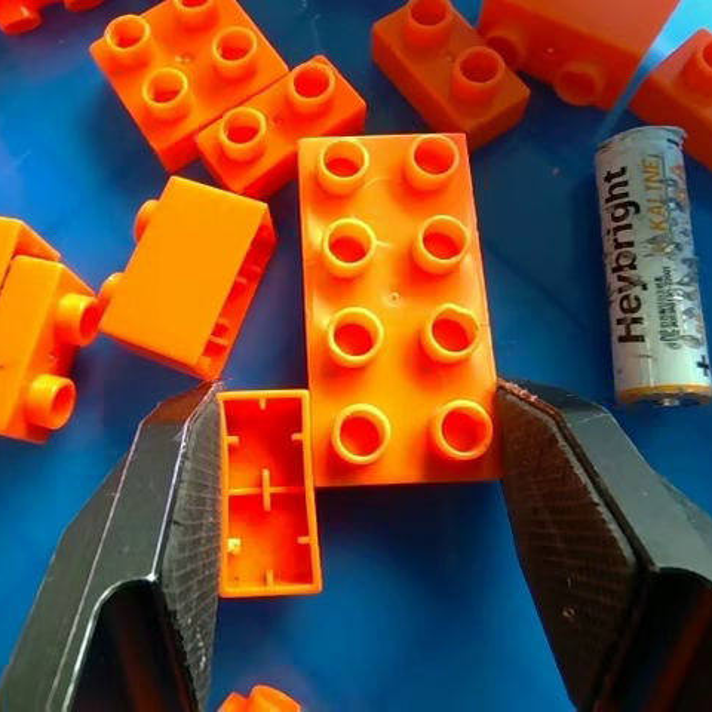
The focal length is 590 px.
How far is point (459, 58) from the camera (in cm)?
10.7
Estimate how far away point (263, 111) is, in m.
0.113
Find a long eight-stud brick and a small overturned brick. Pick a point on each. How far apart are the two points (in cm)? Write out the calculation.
Long eight-stud brick: pixel (396, 306), depth ≈ 9.9 cm
Small overturned brick: pixel (266, 490), depth ≈ 9.4 cm
Offset across the image ≈ 3.7 cm
Depth offset = 9.9 − 9.4 = 0.5 cm
Total distance = √(offset across the image² + depth offset²) = √(3.7² + 0.5²) = 3.7 cm
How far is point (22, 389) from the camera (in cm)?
9.7
